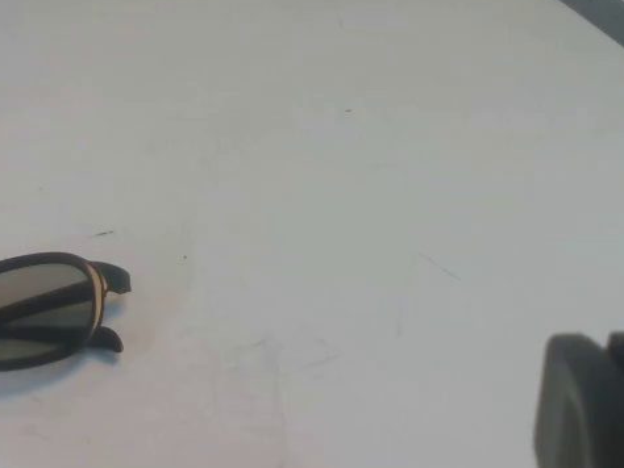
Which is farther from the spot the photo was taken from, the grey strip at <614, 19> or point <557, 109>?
the grey strip at <614, 19>

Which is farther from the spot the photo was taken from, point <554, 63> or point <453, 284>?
point <554, 63>

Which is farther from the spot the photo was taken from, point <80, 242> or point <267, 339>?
point <80, 242>

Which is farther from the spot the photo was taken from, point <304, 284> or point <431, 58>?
point <431, 58>

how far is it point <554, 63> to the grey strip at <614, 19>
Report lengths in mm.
64 millimeters

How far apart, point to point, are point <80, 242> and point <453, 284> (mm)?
169 millimeters

